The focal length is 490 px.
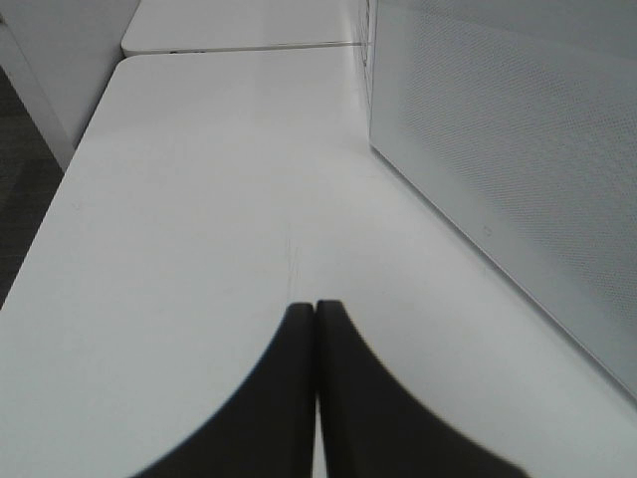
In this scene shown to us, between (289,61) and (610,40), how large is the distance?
47.8cm

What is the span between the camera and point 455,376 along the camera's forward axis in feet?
1.183

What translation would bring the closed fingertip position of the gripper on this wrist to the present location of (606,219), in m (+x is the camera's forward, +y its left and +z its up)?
(0.177, -0.174, 0.030)

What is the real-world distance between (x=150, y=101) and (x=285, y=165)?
22.2 cm

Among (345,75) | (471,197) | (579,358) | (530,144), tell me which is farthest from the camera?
(345,75)

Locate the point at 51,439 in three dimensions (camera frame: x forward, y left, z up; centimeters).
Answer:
(34.5, 18.5, -15.5)

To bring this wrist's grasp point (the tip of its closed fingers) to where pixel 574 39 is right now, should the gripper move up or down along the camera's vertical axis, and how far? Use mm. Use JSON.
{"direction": "up", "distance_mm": 128}

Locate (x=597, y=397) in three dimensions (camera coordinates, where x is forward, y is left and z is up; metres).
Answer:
(0.346, -0.196, -0.126)

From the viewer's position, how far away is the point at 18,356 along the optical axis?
0.391 m

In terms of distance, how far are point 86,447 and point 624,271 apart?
0.369 metres

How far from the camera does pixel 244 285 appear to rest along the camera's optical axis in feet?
1.395

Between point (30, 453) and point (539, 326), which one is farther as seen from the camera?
point (539, 326)

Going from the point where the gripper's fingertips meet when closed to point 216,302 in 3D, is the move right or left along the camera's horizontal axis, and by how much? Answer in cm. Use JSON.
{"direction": "left", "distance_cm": 8.5}

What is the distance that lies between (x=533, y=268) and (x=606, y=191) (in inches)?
4.07

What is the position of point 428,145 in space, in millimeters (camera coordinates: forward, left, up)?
(435, -99, 63)

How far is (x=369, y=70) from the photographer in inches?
20.68

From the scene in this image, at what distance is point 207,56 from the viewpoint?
2.277 feet

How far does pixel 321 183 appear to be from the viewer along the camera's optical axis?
1.663ft

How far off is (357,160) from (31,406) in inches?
14.27

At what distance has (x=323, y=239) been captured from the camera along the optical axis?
17.96 inches

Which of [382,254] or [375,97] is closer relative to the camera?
[382,254]

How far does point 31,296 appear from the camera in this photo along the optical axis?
43.0 cm

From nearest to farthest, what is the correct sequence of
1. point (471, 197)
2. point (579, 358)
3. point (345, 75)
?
1. point (579, 358)
2. point (471, 197)
3. point (345, 75)

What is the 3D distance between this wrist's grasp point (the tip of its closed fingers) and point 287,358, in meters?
0.031

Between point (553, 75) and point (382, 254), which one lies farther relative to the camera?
point (382, 254)

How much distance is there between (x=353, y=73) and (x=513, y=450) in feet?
1.557

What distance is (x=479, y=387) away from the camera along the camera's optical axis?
13.96 inches
